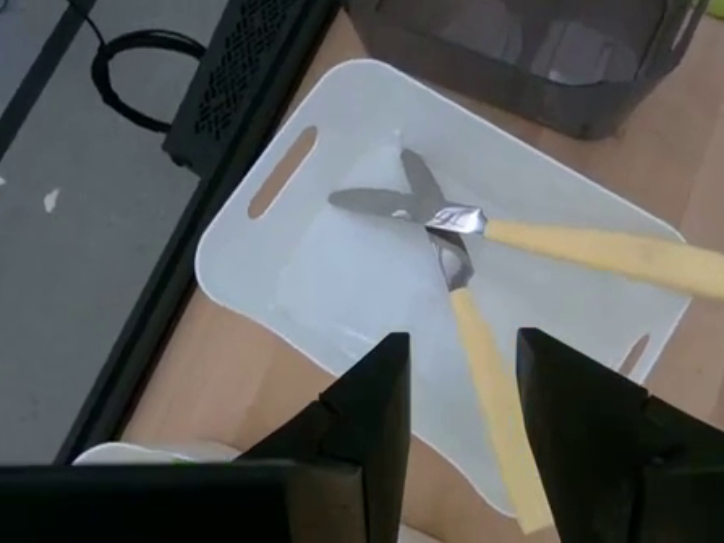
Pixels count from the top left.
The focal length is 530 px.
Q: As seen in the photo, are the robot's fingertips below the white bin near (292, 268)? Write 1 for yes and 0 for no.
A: 1.
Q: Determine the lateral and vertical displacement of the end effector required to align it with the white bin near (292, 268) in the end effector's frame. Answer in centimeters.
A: Go 8.1 cm to the left and 5.9 cm down.
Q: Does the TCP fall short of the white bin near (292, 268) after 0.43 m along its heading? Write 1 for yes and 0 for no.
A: 0
